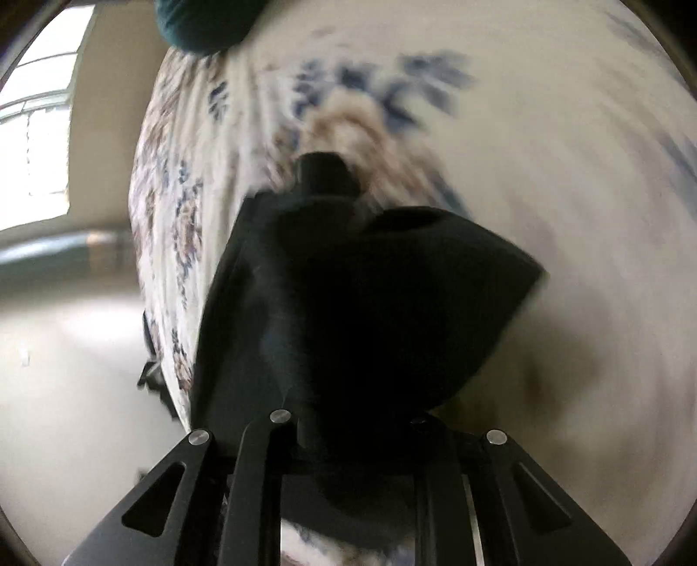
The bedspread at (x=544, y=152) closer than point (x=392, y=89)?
Yep
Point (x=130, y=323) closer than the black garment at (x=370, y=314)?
Nope
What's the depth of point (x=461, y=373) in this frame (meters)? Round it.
0.10 meters
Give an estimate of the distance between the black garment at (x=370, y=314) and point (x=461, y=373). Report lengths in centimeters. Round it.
5 centimeters
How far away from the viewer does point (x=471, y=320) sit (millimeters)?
96 millimeters
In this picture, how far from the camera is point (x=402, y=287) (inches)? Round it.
4 inches
